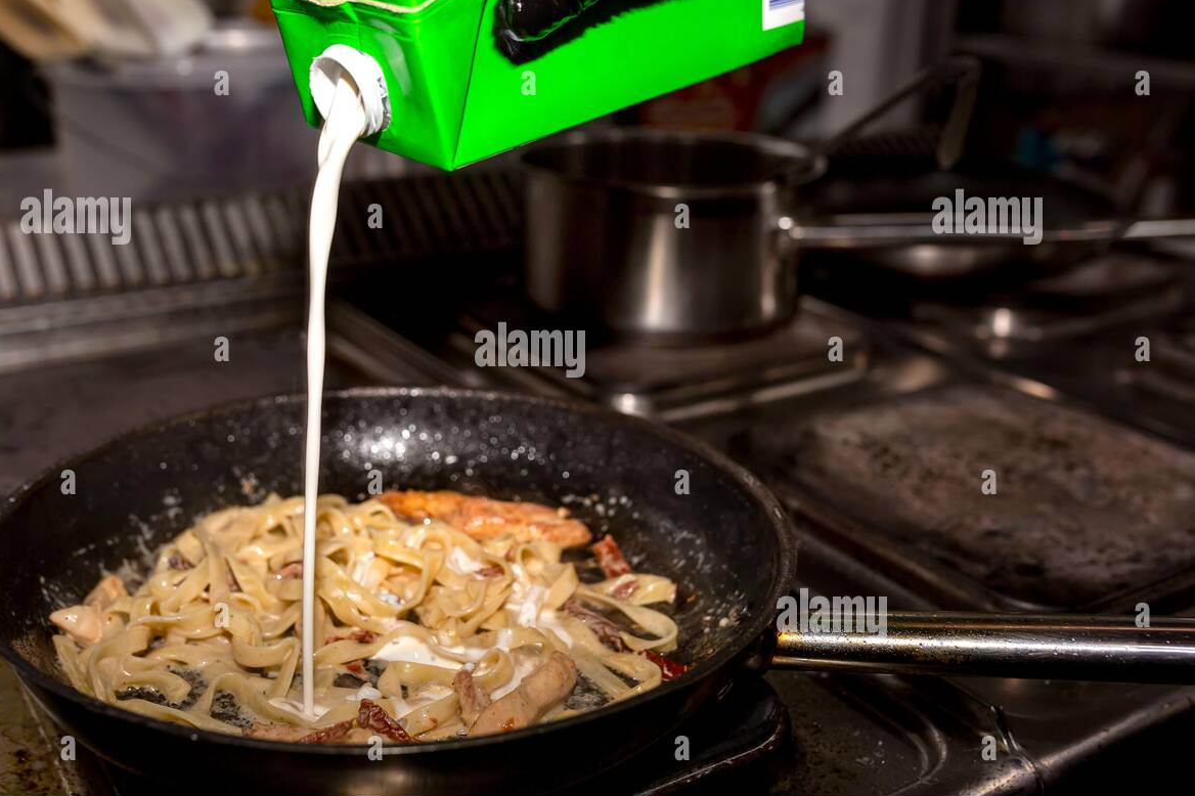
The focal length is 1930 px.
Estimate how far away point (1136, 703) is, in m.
0.652
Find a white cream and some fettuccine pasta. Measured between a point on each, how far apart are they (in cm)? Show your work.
White cream: at (318, 250), depth ≈ 65.7 cm
Fettuccine pasta: at (375, 620), depth ≈ 69.0 cm
Difference across the image ≈ 13.1 cm
Depth difference = 69.0 − 65.7 = 3.3 cm
Total distance = √(difference across the image² + depth difference²) = √(13.1² + 3.3²) = 13.5 cm
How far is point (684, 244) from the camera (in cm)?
84.1
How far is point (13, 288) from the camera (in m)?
0.907
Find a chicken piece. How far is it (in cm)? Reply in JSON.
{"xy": [490, 516], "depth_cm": 74.0}
